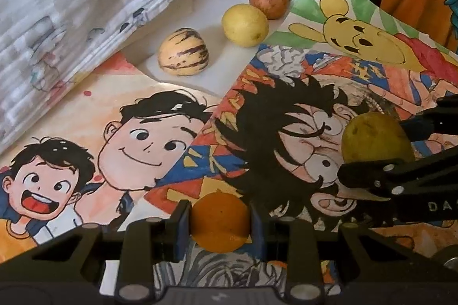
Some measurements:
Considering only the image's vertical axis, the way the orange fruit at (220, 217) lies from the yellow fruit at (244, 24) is down.
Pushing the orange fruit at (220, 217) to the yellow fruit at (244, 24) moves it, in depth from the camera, farther
